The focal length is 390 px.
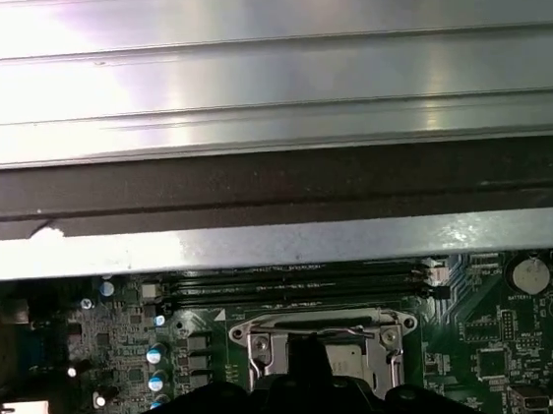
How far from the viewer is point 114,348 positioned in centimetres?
21.3

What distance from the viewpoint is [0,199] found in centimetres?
6.4

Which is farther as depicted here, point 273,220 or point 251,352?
point 251,352

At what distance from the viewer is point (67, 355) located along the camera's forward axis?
8.41 inches

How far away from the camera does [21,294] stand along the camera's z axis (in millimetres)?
192

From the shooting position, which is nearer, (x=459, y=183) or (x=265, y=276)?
(x=459, y=183)

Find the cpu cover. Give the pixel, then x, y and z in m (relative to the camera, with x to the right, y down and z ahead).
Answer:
(315, 325), at (0.021, 0.064, 0.209)

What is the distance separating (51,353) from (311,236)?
0.692 ft

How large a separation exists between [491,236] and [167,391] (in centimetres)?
20.1

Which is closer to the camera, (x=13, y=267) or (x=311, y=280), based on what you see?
(x=13, y=267)

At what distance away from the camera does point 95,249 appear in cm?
6.5

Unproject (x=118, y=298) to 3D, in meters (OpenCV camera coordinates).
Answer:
(-0.087, 0.051, 0.214)

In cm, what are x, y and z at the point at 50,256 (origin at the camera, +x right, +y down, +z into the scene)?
(-3.8, 0.8, 6.5)

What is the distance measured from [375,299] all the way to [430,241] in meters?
0.15

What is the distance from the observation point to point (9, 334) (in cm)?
19.6

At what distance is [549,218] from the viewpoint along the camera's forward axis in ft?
0.21

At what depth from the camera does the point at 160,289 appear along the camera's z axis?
199 millimetres

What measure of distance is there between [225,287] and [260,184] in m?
0.16
